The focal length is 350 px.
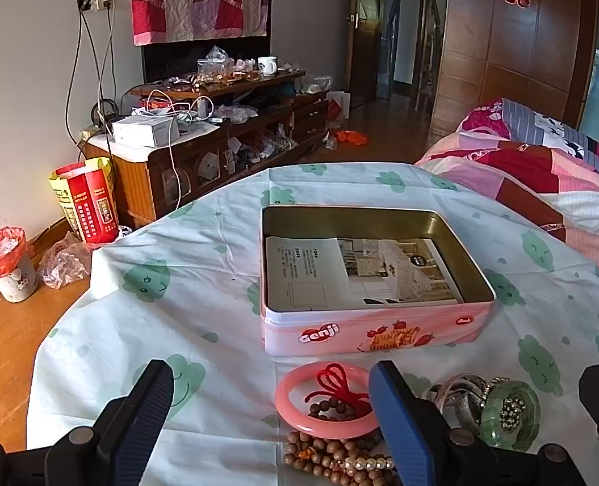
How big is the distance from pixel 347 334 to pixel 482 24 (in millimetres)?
3164

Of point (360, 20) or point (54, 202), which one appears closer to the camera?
point (54, 202)

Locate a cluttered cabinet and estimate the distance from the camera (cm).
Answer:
[210, 139], 134.1 cm

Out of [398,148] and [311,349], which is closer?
[311,349]

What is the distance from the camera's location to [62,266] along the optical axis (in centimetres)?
103.8

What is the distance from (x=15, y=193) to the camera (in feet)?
3.454

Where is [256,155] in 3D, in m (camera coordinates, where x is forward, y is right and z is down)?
(1.756, -0.213, -0.452)

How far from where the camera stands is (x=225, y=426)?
193mm

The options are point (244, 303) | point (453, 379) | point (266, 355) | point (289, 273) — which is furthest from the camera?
point (289, 273)

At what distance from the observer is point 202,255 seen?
33.8 centimetres

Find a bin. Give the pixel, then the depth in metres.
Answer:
[7, 265], 0.886 metres

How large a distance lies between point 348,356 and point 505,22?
3.171 m

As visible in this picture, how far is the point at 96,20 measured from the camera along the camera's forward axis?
41.46 inches

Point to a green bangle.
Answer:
[509,413]

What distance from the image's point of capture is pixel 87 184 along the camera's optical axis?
45.04 inches

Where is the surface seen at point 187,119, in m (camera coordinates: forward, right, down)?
(1.307, -0.441, -0.508)

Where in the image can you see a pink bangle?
(290, 411)

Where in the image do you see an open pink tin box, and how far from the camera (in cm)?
[374,330], 25.2 cm

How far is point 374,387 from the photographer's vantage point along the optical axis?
0.109 metres

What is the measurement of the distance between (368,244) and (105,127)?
125.5 centimetres

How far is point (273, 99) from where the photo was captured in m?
1.807

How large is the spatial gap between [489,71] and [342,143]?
155.3 cm
